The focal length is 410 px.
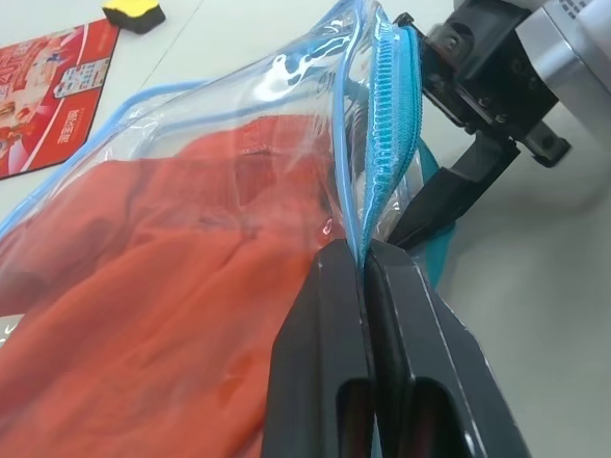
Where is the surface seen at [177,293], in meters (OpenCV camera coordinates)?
(-0.058, 0.029, 0.186)

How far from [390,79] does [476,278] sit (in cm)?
12.1

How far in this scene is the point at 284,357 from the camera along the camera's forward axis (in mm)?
62

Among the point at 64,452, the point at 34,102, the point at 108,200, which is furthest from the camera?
the point at 34,102

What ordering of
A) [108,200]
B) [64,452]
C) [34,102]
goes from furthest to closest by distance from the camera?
[34,102], [108,200], [64,452]

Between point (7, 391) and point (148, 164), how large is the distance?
0.415ft

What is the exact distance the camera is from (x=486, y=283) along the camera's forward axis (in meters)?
0.190

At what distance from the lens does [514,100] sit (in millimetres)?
156

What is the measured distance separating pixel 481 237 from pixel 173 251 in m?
0.151

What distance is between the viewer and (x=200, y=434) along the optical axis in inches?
6.11

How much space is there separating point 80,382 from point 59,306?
1.44 inches

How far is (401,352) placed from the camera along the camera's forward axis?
0.198ft

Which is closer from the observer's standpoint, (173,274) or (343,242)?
(343,242)

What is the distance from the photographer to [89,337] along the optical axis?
0.598 feet

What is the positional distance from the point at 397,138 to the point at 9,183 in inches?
13.12

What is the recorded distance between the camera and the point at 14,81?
422mm

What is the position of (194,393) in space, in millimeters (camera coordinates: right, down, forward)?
(-44, 66, 165)

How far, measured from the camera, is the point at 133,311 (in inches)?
7.33

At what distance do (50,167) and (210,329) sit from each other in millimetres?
231

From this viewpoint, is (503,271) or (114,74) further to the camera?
(114,74)

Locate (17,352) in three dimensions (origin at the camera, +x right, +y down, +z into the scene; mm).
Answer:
(-126, 54, 179)

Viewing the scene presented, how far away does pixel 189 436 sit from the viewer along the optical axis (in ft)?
0.512
